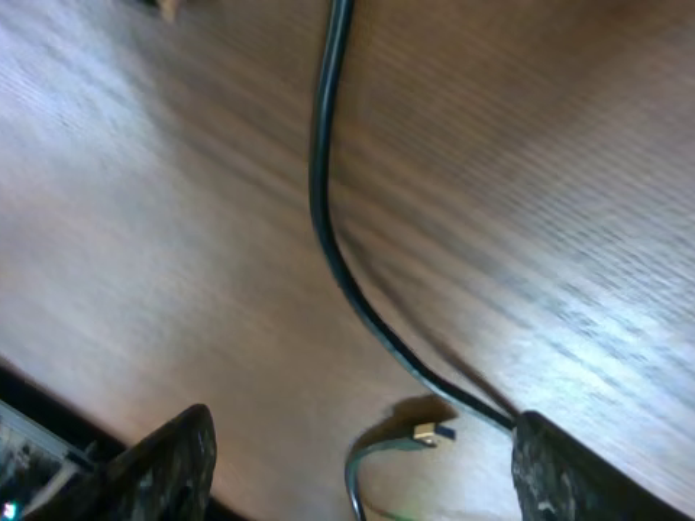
Question: If I'm looking through this camera, how far away is the spot at (207, 151)?
Answer: 15.7 cm.

Question: From the camera's viewpoint, is the spot at (103, 343) closer in than the spot at (604, 206)?
Answer: No.

Question: Which is further into the scene, the spot at (584, 84) or the spot at (404, 158)?
Answer: The spot at (404, 158).

Question: Distance from camera to the spot at (162, 337): does it exceed 19 cm?
Answer: Yes.

Question: Need depth of the spot at (529, 219) from the camera.
Answer: 12.2 cm.

Question: Between the spot at (604, 206) and the spot at (103, 343), how far is it?
Answer: 27.7 cm.

